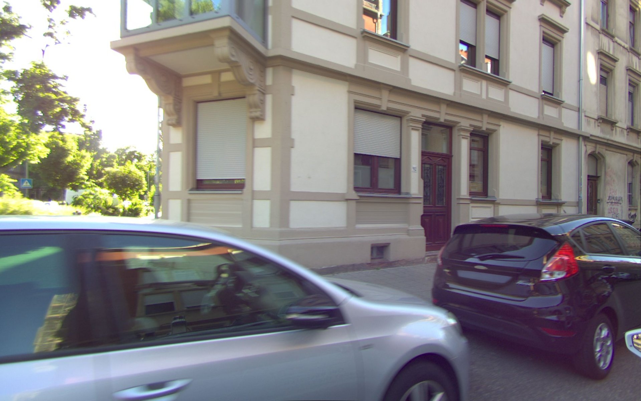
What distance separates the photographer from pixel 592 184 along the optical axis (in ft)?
43.4

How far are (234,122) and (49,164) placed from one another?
27710mm

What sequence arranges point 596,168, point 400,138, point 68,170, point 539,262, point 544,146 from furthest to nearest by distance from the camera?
point 68,170
point 596,168
point 544,146
point 400,138
point 539,262

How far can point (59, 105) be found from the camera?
47.1 ft

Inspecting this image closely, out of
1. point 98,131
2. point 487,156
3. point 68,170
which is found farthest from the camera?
point 98,131

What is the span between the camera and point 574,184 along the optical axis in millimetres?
12150

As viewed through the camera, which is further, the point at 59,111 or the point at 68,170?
the point at 68,170

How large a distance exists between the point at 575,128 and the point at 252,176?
39.1ft

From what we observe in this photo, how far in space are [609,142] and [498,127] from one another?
7586 millimetres

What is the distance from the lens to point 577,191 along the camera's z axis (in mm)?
12083

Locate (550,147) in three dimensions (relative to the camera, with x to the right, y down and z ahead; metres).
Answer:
(7.94, -1.84, 11.46)

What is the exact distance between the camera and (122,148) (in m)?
48.6

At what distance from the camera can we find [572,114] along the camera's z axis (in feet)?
38.7

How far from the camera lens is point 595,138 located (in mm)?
12751

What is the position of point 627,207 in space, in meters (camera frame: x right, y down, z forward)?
(13.78, 0.19, 14.86)

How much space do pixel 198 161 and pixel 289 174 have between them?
2116 millimetres

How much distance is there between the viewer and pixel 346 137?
6828 millimetres

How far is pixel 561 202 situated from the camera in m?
11.7

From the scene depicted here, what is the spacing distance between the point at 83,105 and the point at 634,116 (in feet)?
85.6

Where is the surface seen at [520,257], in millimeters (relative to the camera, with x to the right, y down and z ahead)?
(1805, 481, 2995)

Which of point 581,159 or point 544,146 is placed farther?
point 581,159

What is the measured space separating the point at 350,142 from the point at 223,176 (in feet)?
8.93

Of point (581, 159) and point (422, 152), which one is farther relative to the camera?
point (581, 159)
